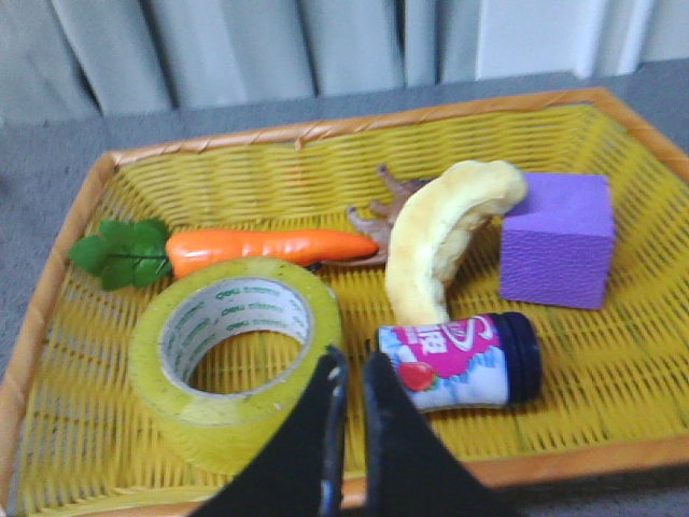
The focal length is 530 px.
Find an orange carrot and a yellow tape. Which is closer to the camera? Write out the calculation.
Orange carrot: at (192, 250), depth: about 35.4 cm
Yellow tape: at (230, 298), depth: about 31.9 cm
Depths: 31.9 < 35.4
Closer: yellow tape
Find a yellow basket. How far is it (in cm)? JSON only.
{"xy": [610, 411], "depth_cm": 27.8}
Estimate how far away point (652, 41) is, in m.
0.587
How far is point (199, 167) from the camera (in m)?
0.410
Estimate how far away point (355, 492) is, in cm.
10.4
